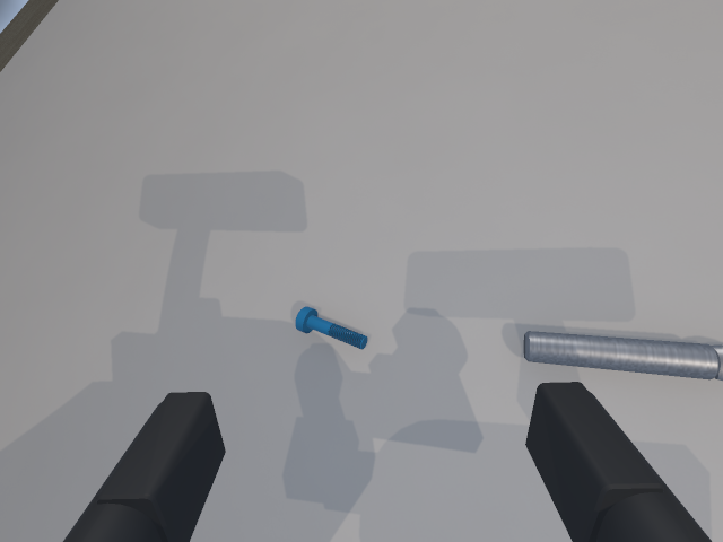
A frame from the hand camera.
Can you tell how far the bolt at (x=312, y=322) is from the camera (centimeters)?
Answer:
15.7
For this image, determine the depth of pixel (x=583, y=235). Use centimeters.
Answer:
14.6
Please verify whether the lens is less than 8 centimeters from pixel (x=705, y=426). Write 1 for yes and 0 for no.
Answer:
0
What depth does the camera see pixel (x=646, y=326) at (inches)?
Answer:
5.0
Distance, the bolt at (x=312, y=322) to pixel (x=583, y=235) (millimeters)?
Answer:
118
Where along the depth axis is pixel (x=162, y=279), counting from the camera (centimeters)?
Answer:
20.7
